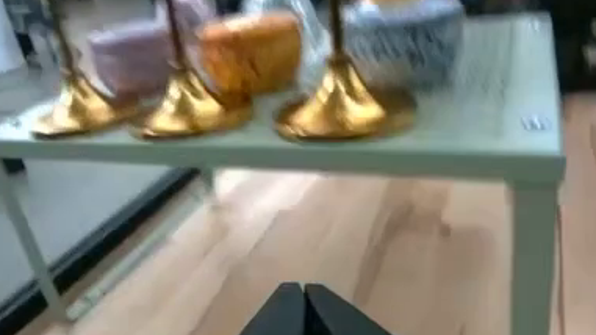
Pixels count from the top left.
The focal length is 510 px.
Operator: For a two-finger grasp, how wide is the orange patterned round candle?
[A] 4.1 cm
[B] 5.8 cm
[C] 2.9 cm
Robot: [B]
Operator: Which one is deeper in the image, the orange patterned round candle or the brass candlestick at [344, 111]?
[A] the orange patterned round candle
[B] the brass candlestick
Robot: [A]
Operator: What's the spatial distance between the brass goblet-shaped candle holder at [88, 111] and the orange patterned round candle at [251, 44]?
[A] 21.5 cm
[B] 10.1 cm
[C] 46.0 cm
[D] 98.4 cm
Robot: [B]
Operator: For this image, determine the depth of the brass goblet-shaped candle holder at [88, 111].
[A] 29.1 cm
[B] 58.8 cm
Robot: [A]
